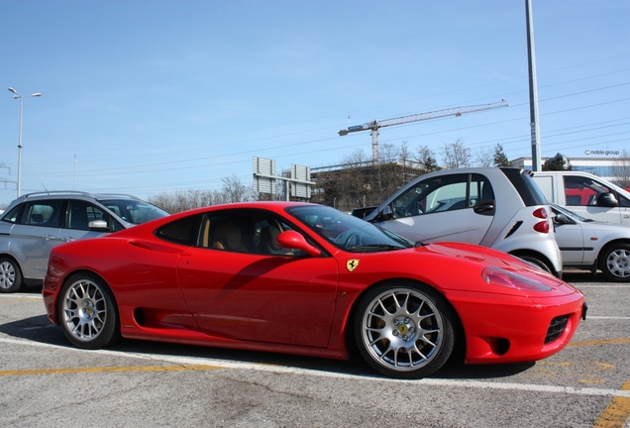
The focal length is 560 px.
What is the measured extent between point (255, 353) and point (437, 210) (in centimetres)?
390

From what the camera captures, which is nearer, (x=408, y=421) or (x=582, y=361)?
(x=408, y=421)

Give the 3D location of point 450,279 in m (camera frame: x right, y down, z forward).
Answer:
(0.89, 0.44, 3.73)

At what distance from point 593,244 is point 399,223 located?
3425 mm

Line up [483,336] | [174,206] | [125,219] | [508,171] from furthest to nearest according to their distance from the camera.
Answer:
[174,206], [125,219], [508,171], [483,336]

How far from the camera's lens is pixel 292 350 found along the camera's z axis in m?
4.12

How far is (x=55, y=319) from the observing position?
5.07m

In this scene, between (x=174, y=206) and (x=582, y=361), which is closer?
(x=582, y=361)

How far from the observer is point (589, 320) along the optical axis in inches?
221

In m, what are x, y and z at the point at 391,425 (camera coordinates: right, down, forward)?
(0.41, 1.14, 3.03)

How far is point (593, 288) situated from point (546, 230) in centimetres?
190

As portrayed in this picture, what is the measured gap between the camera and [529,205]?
702cm

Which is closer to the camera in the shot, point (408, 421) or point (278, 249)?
point (408, 421)

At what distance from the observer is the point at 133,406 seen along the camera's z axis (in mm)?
3453

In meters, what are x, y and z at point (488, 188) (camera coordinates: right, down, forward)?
(2.25, -0.33, 7.30)

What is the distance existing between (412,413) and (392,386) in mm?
481

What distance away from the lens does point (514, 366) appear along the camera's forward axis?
13.2 feet

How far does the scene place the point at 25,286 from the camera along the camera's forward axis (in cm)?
955

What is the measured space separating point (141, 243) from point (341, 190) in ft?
112

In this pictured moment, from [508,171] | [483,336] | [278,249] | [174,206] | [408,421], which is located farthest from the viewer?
[174,206]

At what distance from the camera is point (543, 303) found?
361 cm

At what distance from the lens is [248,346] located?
14.1 feet

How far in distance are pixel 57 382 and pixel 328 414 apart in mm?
2053
